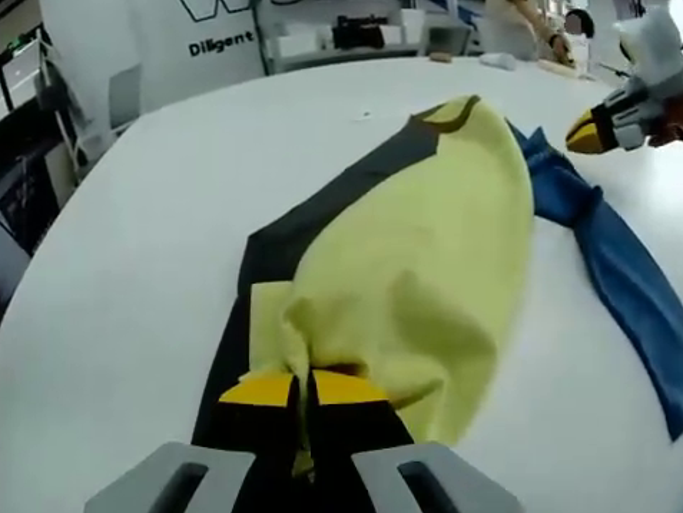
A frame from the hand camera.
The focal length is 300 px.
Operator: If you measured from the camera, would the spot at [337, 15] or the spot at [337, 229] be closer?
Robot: the spot at [337, 229]
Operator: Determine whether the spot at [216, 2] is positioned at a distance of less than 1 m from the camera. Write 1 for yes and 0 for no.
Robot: 0
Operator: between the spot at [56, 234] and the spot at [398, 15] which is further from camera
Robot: the spot at [398, 15]
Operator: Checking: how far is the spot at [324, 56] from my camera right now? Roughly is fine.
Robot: 1.7 m
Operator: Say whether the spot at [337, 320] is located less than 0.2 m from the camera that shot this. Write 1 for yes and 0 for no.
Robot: 1
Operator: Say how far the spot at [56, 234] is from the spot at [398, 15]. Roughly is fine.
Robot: 2.5 m
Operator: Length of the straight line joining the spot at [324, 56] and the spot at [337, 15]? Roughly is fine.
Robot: 0.8 m
